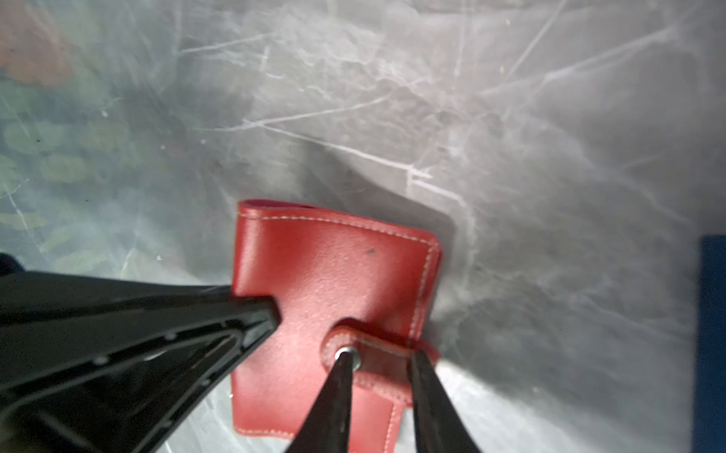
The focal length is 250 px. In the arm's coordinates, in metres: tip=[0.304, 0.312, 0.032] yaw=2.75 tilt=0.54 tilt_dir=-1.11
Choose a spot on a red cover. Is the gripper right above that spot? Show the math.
Red cover: pixel (338, 265)
Spot straight below the gripper: (377, 362)
Offset right in the image ≈ -0.017 m
Offset up in the image ≈ 0.033 m
Image right, in the arm's axes = (cos(yaw), sin(yaw)) = (cos(2.75), sin(2.75)) = (-0.924, 0.382)
Image up, in the arm's axes = (-sin(yaw), cos(yaw)) = (-0.382, -0.924)
Move = offset right × image right + offset up × image up = -0.017 × (-0.924, 0.382) + 0.033 × (-0.382, -0.924) = (0.003, -0.037) m
Target = tip + move = (0.304, 0.312) + (0.003, -0.037) = (0.307, 0.275) m
Length of the move = √(0.003² + (-0.037)²) = 0.037 m
Lined up (within 0.02 m)? 0.037 ≥ 0.02, so no
